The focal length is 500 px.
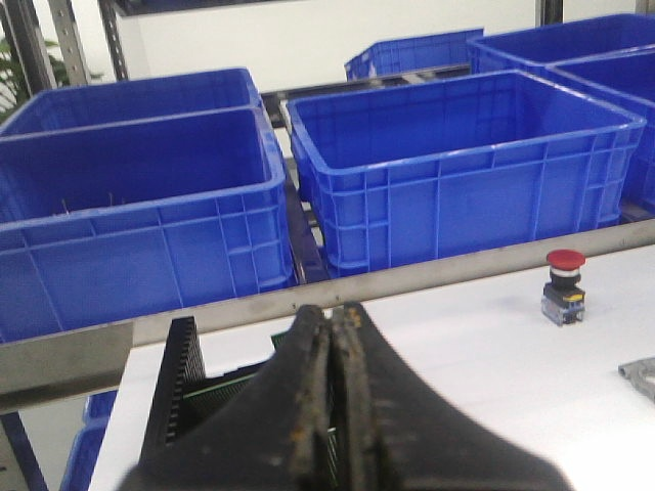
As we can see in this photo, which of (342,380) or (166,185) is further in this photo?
(166,185)

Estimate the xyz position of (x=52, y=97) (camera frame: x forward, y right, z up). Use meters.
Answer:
(1.076, -0.586, 0.266)

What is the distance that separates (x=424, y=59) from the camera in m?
1.86

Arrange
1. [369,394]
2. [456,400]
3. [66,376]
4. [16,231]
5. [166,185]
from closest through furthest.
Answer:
1. [369,394]
2. [456,400]
3. [16,231]
4. [66,376]
5. [166,185]

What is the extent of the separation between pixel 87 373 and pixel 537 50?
117.6cm

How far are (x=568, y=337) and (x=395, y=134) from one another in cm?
47.8

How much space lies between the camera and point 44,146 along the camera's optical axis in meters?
0.79

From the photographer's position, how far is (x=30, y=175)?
809 mm

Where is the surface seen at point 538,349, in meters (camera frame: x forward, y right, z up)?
(0.524, 0.218, -0.131)

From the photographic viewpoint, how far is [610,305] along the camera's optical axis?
1.914ft

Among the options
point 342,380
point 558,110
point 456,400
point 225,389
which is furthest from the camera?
point 558,110

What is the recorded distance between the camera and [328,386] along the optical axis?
10.5 centimetres

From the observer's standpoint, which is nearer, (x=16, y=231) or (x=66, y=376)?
(x=16, y=231)

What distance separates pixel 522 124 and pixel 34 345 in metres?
0.82

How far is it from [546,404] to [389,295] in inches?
9.89

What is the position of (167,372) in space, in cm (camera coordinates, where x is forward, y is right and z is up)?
(40.3, -12.8, -12.0)

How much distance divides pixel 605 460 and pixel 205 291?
0.44 meters

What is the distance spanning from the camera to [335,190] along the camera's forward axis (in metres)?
0.59

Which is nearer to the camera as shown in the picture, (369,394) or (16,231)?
(369,394)

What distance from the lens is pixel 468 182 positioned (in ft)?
2.05

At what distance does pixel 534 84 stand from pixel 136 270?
2.278 feet

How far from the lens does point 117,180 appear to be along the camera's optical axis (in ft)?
2.75

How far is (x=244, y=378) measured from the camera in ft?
1.27
